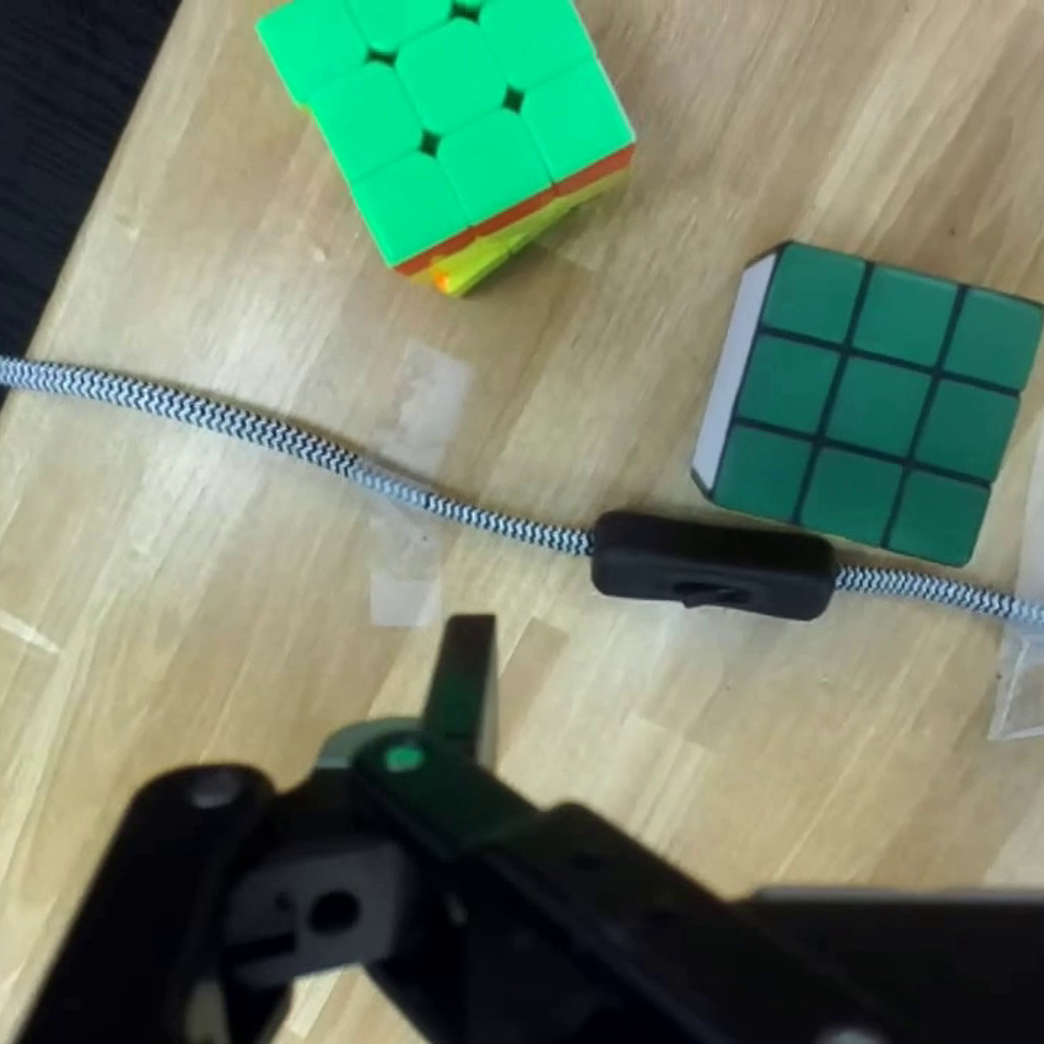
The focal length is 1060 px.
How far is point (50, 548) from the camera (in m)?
0.278
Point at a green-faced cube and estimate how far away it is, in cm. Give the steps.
Location: (876, 364)
Edges: (832, 534), (900, 270)
Apparent span = √((900 - 832)² + (534 - 270)²) = 273 px
True span ≈ 5.4 cm
Distance = focal length × true span / apparent span = 1060 × 5.4 / 273 = 21.0 cm
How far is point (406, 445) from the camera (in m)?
0.272
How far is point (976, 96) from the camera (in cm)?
25.5
